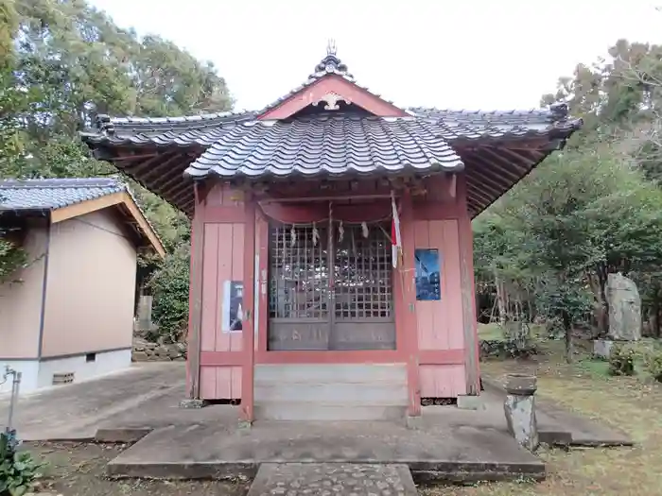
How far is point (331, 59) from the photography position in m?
6.74

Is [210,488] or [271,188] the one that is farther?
[271,188]

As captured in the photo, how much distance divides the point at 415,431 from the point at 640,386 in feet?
19.8

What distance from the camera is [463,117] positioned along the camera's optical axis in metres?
6.40

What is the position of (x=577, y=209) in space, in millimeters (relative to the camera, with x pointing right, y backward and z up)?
(6667, -12125, 1049)

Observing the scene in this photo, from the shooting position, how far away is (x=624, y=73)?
59.1 ft

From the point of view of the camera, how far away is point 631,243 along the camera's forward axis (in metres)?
12.3

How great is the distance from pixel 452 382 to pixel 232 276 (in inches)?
123

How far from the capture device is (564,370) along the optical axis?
33.4 feet

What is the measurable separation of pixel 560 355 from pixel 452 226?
8.52 meters

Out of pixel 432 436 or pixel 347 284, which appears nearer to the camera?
pixel 432 436

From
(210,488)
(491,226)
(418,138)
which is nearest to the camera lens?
(210,488)

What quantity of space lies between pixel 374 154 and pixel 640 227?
429 inches

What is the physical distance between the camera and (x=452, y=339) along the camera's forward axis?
18.5 feet

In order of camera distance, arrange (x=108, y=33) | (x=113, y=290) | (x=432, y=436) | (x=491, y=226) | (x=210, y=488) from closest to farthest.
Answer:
1. (x=210, y=488)
2. (x=432, y=436)
3. (x=113, y=290)
4. (x=491, y=226)
5. (x=108, y=33)

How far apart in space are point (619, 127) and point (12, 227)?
22766 millimetres

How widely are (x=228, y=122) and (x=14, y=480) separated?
4.90 metres

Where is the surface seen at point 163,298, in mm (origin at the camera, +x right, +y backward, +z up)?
(-5228, -13953, -1561)

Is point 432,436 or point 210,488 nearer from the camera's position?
point 210,488

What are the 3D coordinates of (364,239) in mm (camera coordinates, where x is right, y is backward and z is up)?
(434, -5785, 110)

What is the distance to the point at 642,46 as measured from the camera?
20281 millimetres

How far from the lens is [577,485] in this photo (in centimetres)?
353

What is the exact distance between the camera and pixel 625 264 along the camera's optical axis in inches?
520
